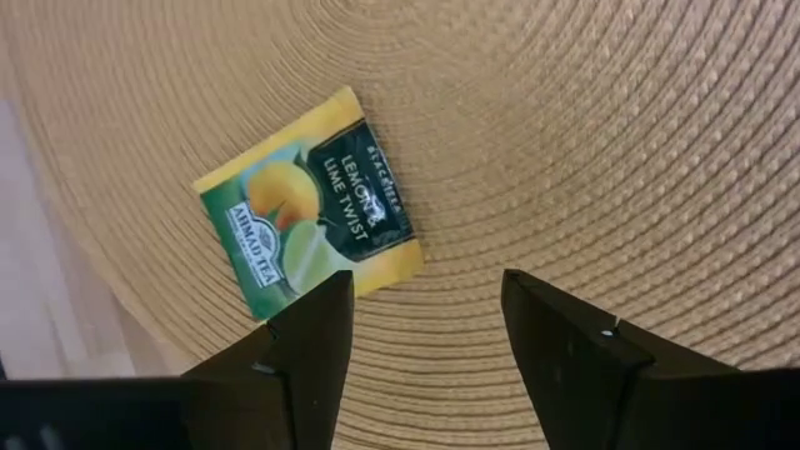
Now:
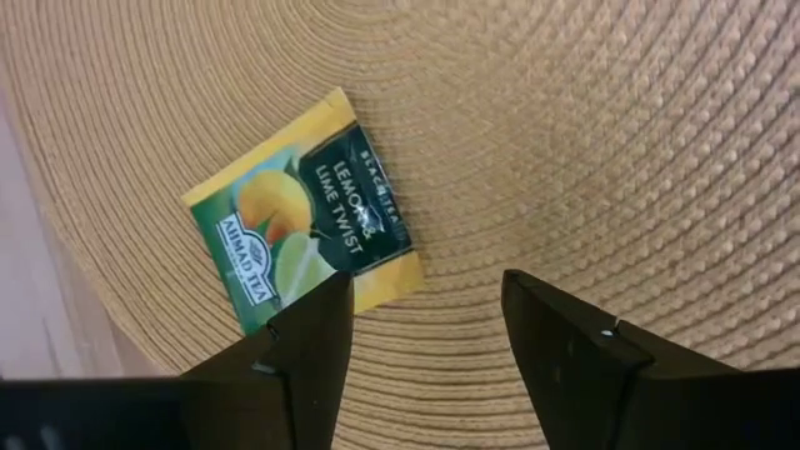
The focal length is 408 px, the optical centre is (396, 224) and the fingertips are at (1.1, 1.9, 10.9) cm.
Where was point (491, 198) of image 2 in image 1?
[486, 192]
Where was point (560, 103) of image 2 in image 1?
[550, 108]
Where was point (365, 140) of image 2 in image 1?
[371, 136]
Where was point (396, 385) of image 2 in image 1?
[395, 361]
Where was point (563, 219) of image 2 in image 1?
[549, 212]
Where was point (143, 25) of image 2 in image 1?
[152, 22]
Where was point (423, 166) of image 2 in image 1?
[423, 162]
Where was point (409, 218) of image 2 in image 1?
[410, 208]
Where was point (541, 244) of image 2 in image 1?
[530, 234]
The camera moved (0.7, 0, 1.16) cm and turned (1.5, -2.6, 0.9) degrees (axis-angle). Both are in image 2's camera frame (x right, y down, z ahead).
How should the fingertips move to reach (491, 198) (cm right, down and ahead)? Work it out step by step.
In image 1: (486, 192)
Lens distortion: small
Without the rotation = (486, 192) rotated by (-1.5, 2.6, -0.9) degrees = (505, 201)
Shift in x = 505 - 491 = 14 px
Pixels from centre = 505 - 396 = 109 px
Depth = (focal length · move right - pixels from centre · move ahead) / shift = (408 · 0.7 - 109 · 1.16) / 14 = (285.6 - 126.44) / 14 = 159.16 / 14 = 11.4 cm
Right of the camera = (x - centre x) · depth / focal length = (491 - 396) · 11.4 / 408 = 2.7 cm
Down from the camera = (y - centre y) · depth / focal length = (198 - 224) · 11.4 / 408 = -0.7 cm
From the fingertips = (right, down, depth) - fingertips = (2.7, -0.7, 11.4) - (1.1, 1.9, 10.9) = (1.6, -2.6, 0.5) cm
Between the fingers? no
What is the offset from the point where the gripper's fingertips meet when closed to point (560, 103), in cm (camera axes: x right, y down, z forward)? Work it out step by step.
In image 1: (550, 108)
Lens distortion: small
Without the rotation = (550, 108) rotated by (-1.5, 2.6, -0.9) degrees = (569, 115)
Shift in y = 115 - 103 = 12 px
Pixels from centre = 115 - 224 = -109 px
Depth = (focal length · move down - pixels from centre · move ahead) / shift = (408 · 0 - (-109) · 1.16) / 12 = (0 - (-126.44)) / 12 = 126.44 / 12 = 10.5 cm
Right of the camera = (x - centre x) · depth / focal length = (560 - 396) · 10.5 / 408 = 4.2 cm
Down from the camera = (y - centre y) · depth / focal length = (103 - 224) · 10.5 / 408 = -3.1 cm
From the fingertips = (right, down, depth) - fingertips = (4.2, -3.1, 10.5) - (1.1, 1.9, 10.9) = (3.1, -5.0, -0.4) cm
Between the fingers? no
